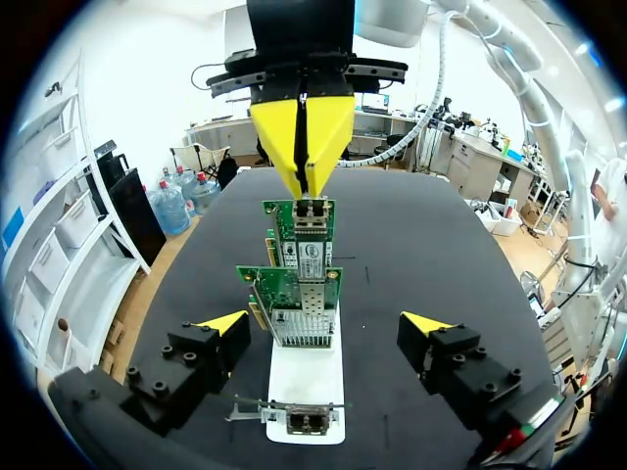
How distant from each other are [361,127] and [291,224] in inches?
108.19

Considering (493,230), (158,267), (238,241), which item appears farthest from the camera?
(493,230)

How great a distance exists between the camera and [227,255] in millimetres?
330

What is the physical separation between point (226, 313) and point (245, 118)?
2.336 meters

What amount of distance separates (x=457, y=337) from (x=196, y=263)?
0.370m

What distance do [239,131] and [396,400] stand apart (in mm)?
3312

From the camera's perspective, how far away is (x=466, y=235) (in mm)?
381

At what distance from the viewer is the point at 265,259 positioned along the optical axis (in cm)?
32.6

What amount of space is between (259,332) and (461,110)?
3399mm

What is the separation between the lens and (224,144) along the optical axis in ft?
8.913

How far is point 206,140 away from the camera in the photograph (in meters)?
2.418

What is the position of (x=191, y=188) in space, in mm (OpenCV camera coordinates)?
(-1174, -456, 1529)

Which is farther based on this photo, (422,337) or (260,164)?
(260,164)

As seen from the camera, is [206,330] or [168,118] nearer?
[206,330]

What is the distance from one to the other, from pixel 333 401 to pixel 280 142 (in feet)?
0.753

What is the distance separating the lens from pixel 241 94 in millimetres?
2303

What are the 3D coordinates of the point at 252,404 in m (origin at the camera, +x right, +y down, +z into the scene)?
(-0.077, 0.180, 0.161)

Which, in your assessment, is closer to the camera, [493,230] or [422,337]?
[422,337]

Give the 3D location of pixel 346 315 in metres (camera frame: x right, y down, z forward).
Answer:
(0.030, 0.099, 0.254)

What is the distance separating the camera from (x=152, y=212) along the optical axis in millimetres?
1238

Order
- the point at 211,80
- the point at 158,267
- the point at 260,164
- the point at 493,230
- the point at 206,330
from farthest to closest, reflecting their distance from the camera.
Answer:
1. the point at 260,164
2. the point at 493,230
3. the point at 158,267
4. the point at 211,80
5. the point at 206,330

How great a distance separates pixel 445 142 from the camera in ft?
5.729

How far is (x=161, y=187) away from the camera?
4.271ft
